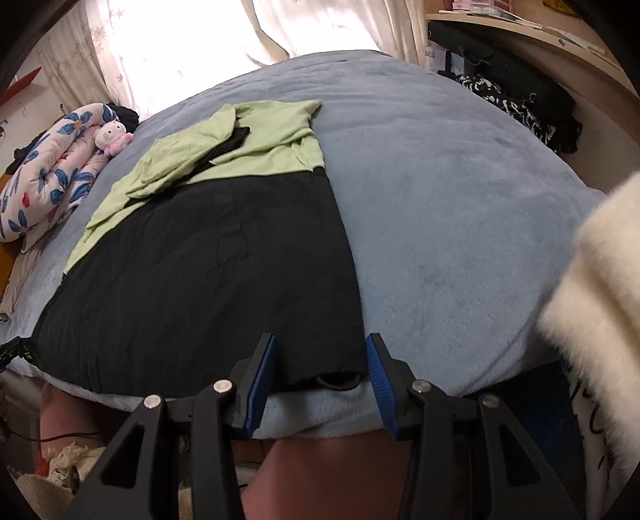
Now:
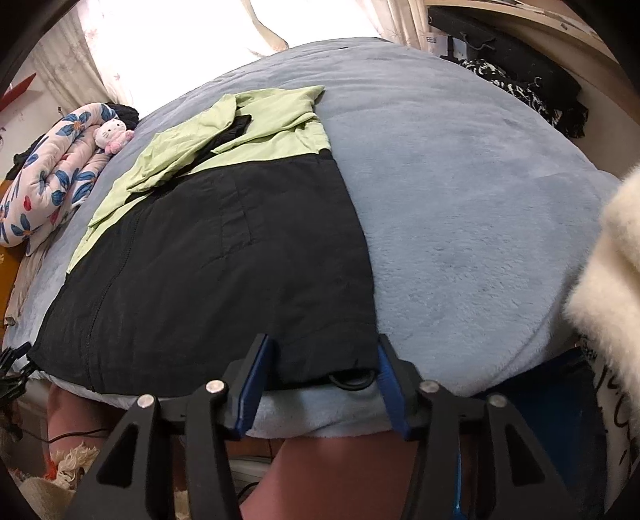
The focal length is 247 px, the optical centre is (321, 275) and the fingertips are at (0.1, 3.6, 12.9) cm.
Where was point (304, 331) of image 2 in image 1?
[296, 339]
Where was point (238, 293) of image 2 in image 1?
[235, 302]
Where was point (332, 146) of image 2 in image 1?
[326, 163]
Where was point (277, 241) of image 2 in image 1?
[271, 255]
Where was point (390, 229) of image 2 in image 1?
[376, 247]
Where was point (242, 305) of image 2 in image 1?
[238, 314]
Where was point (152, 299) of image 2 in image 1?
[152, 304]
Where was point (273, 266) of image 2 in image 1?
[267, 278]
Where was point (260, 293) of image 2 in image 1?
[255, 303]
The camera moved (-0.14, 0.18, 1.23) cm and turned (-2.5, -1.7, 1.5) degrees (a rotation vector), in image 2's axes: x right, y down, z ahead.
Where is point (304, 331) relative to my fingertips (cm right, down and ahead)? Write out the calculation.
Match in image 1: (296, 339)
Lens distortion: small
With the camera's turn undone = (296, 339) rotated by (2.5, 1.7, -1.5) degrees = (305, 328)
Shift in y = 328 - 331 = -3 px, too small to triangulate
Depth ~ 12.1 cm
Right of the camera = (x - centre x) * depth / focal length = (304 - 321) * 12.1 / 247 = -0.8 cm
Down from the camera = (y - centre y) * depth / focal length = (331 - 275) * 12.1 / 247 = 2.7 cm
From the fingertips = (right, down, depth) - fingertips = (-0.8, 2.7, 12.1) - (0.1, 3.6, 12.9) = (-0.9, -0.9, -0.8) cm
Between the fingers? maybe
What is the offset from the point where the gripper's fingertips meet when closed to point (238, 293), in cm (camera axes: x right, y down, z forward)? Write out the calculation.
Match in image 1: (235, 302)
Lens distortion: small
With the camera's turn undone = (235, 302) rotated by (2.5, 1.7, -1.5) degrees = (244, 293)
Shift in x = 244 - 238 = 6 px, too small to triangulate
Depth ~ 14.7 cm
Right of the camera ~ -5.2 cm
Down from the camera ~ 1.1 cm
From the fingertips = (right, down, depth) - fingertips = (-5.2, 1.1, 14.7) - (0.1, 3.6, 12.9) = (-5.3, -2.5, 1.8) cm
Between the fingers? no
